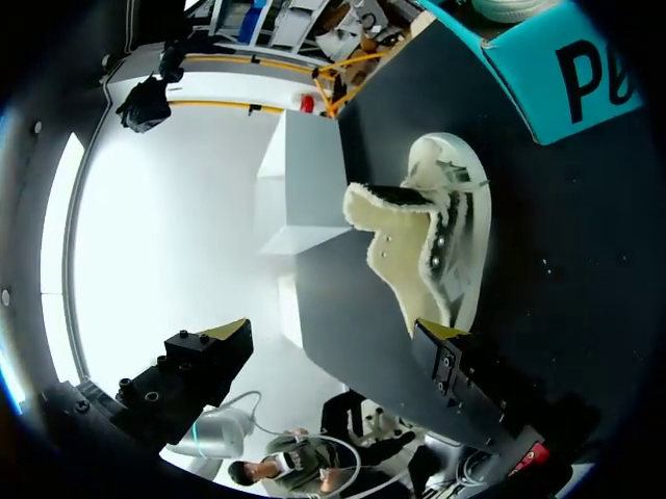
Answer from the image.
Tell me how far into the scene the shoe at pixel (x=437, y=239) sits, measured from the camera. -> The shoe at pixel (x=437, y=239) is at a depth of 17.5 cm.
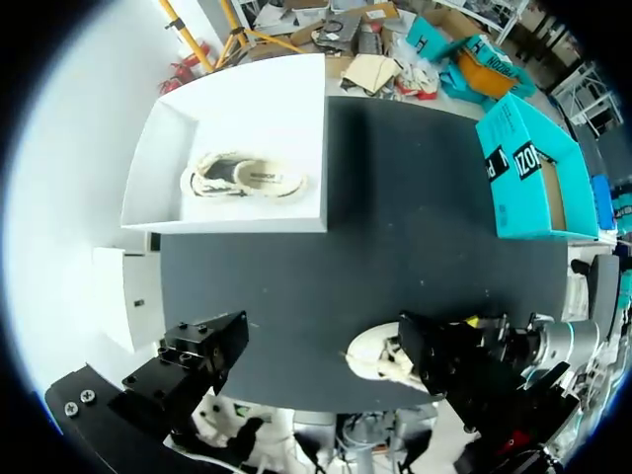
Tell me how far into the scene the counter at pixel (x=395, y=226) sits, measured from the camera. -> The counter at pixel (x=395, y=226) is at a depth of 35.7 cm.
